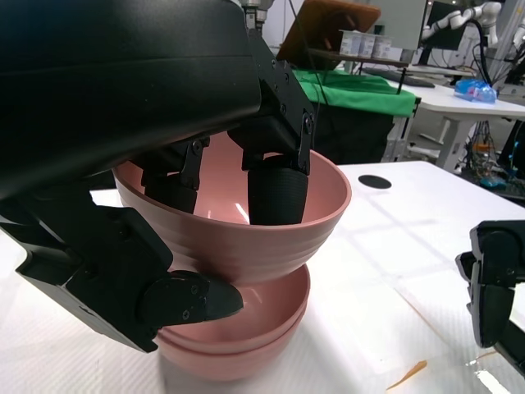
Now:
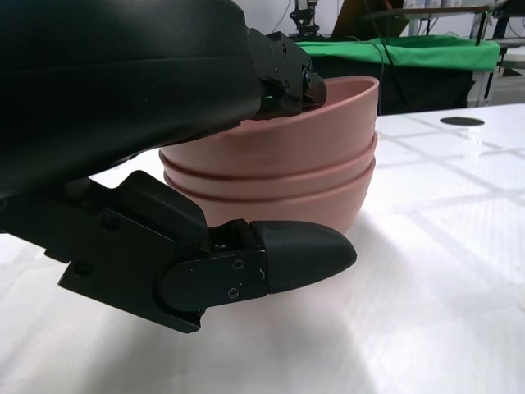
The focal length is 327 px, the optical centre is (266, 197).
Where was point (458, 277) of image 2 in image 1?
[342, 368]
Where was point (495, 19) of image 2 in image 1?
[421, 49]
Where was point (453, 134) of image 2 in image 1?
[365, 198]
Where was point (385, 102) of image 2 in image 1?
[319, 136]
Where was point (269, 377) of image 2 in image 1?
out of view
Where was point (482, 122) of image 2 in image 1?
[390, 184]
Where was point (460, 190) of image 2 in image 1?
[359, 273]
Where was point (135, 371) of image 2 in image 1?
out of view
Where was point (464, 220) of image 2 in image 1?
[356, 308]
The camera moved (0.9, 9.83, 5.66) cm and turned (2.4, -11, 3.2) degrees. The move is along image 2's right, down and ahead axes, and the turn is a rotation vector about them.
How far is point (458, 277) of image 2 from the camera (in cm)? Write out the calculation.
In image 1: (342, 368)
Lens distortion: small
Without the rotation = (342, 368) rotated by (-2.4, 11, -3.2) degrees = (426, 392)
Disparity in y = 392 - 277 = 115 px
Pixels from centre = 392 - 197 = 195 px
Depth = (focal length * move down - pixels from centre * move ahead) / disparity = (327 * 9.83 - 195 * 5.66) / 115 = (3214.41 - 1103.7) / 115 = 2110.71 / 115 = 18.4 cm
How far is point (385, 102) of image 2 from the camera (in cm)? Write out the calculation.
In image 1: (319, 136)
Lens distortion: small
Without the rotation = (319, 136) rotated by (-2.4, 11, -3.2) degrees = (382, 143)
Disparity in y = 143 - 102 = 41 px
Pixels from centre = 143 - 197 = -54 px
Depth = (focal length * move down - pixels from centre * move ahead) / disparity = (327 * 9.83 - (-54) * 5.66) / 41 = (3214.41 - (-305.64)) / 41 = 3520.05 / 41 = 85.9 cm
